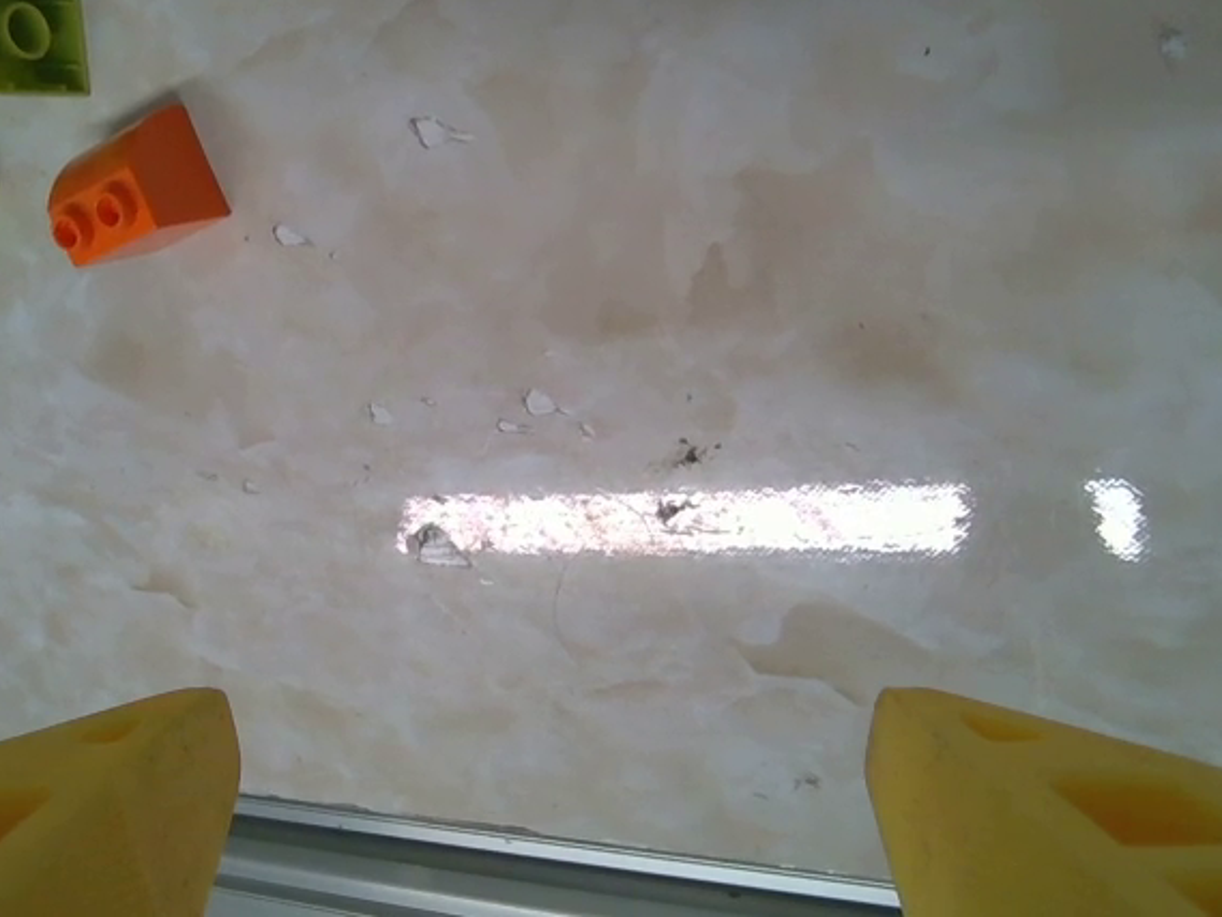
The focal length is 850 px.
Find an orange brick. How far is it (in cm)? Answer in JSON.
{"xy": [134, 207], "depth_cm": 20.7}
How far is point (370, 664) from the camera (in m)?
0.270
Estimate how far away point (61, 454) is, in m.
0.284
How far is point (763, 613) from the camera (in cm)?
22.0
